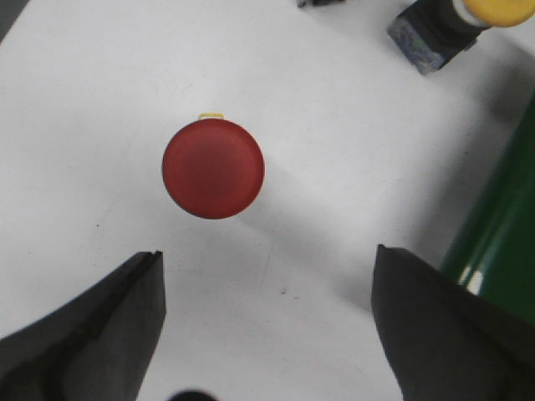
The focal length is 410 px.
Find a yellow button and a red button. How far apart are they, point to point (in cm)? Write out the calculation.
Yellow button: pixel (495, 14), depth ≈ 16.9 cm
Red button: pixel (212, 166), depth ≈ 15.2 cm
Offset across the image ≈ 12.9 cm
Depth offset = 16.9 - 15.2 = 1.7 cm
Total distance = sqrt(offset across the image^2 + depth offset^2) = sqrt(12.9^2 + 1.7^2) = 13.0 cm
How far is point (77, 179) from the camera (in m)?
0.222
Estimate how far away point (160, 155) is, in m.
0.226
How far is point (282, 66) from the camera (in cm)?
23.3
